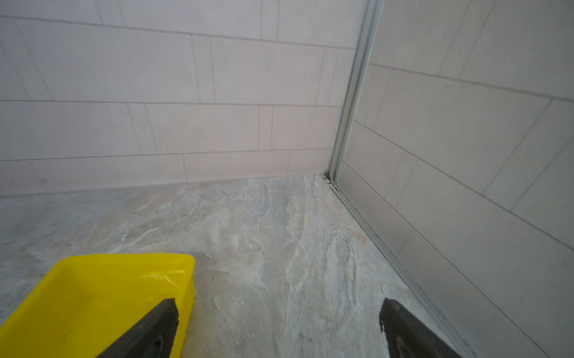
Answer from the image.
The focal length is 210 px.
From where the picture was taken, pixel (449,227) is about 36.1 centimetres away.
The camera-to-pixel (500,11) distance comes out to 29.1 centimetres.
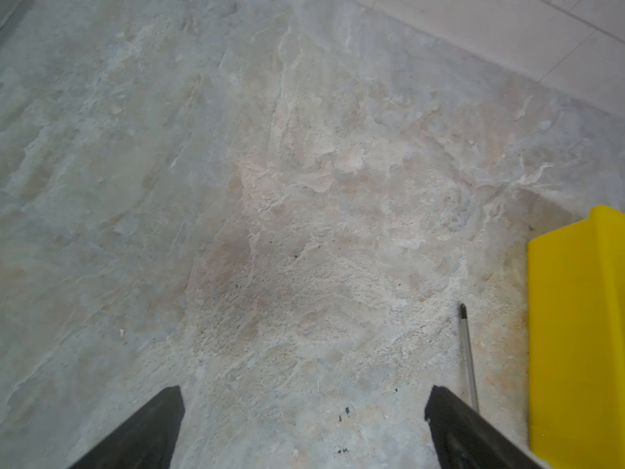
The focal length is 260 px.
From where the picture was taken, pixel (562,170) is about 39.5 centimetres away.
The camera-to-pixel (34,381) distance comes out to 16.7 centimetres.
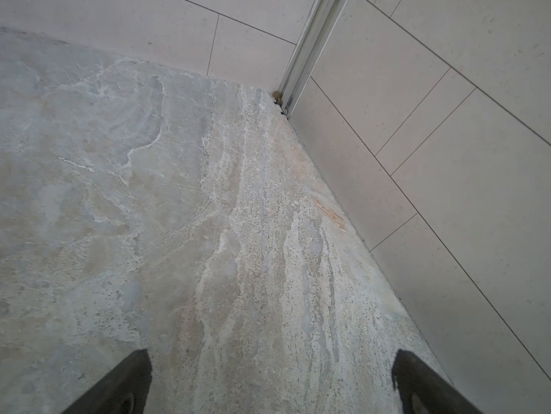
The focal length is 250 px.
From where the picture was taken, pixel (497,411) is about 25.1 centimetres away.
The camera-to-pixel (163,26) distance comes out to 32.6 centimetres.
